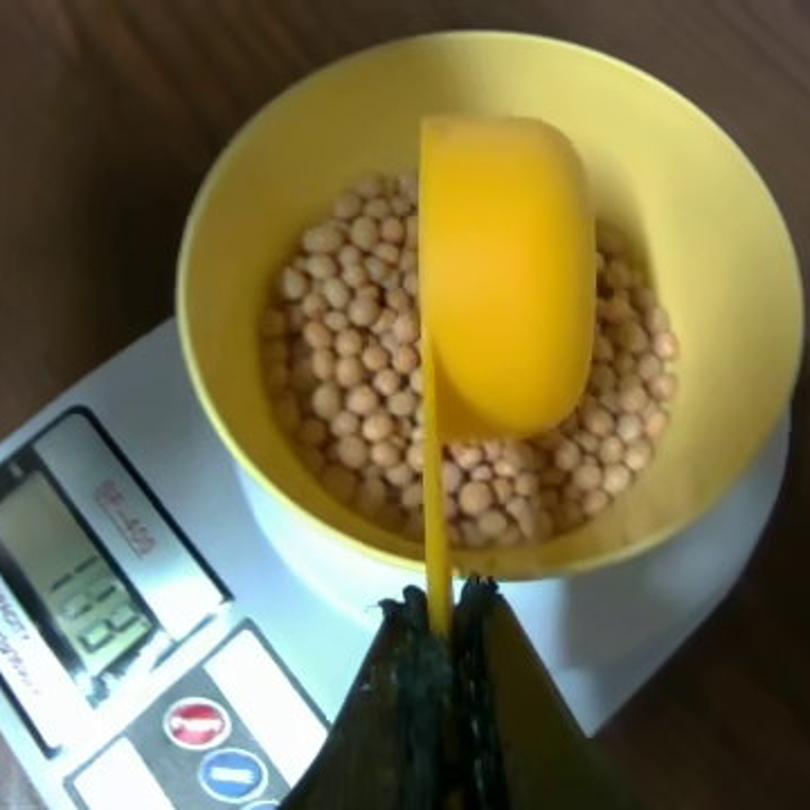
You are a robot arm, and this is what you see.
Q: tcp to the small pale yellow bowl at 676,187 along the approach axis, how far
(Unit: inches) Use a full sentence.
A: Moving straight along its axis, the tool tip reaches the level of the small pale yellow bowl at 676,187 after 3.6 in.
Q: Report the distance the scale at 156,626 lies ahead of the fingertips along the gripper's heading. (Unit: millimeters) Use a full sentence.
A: Projected onto the approach axis, the distance from the fingertips to the scale at 156,626 comes to 65 mm.
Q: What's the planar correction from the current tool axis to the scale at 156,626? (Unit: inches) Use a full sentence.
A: The alignment correction needed for the scale at 156,626 in the end effector's frame is 2.6 in left and 2.0 in down.
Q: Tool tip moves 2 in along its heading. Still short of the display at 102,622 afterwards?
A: Yes
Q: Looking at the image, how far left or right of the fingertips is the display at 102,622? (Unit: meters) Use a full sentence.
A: The lateral move that lines the hand up with the display at 102,622 is 0.079 m left.
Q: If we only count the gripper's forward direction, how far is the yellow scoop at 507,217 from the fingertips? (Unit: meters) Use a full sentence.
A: Along the gripper's pointing direction, the yellow scoop at 507,217 lies ahead of the fingertips by 0.049 m.
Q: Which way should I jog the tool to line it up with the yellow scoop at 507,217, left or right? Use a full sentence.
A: Aligning the TCP with the yellow scoop at 507,217 requires a shift to the right.
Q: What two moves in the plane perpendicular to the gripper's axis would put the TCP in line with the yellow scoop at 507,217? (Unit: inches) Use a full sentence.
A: To center the yellow scoop at 507,217 on the tool axis, the gripper moves 0.5 in right and 1.9 in up.
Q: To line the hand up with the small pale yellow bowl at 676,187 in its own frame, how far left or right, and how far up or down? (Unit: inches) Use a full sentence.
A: The sideways and vertical offset from the gripper's axis to the small pale yellow bowl at 676,187 is 2.1 in right and 1.9 in up.
